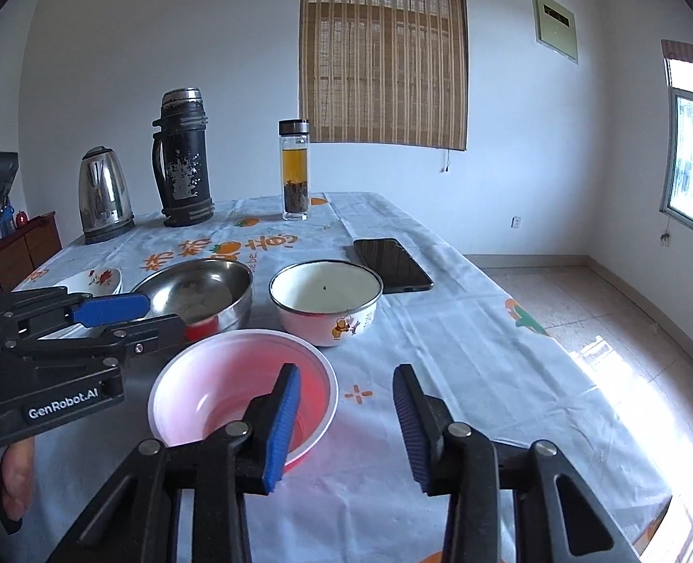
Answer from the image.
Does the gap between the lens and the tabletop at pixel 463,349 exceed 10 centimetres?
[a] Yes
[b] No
a

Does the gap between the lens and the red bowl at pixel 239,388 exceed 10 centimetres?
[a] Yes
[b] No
a

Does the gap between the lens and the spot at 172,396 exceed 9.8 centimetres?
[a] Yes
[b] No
a

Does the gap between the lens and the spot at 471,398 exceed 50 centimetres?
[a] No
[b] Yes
a

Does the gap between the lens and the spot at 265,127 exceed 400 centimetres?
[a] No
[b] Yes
a

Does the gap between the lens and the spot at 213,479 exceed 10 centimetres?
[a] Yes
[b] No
b

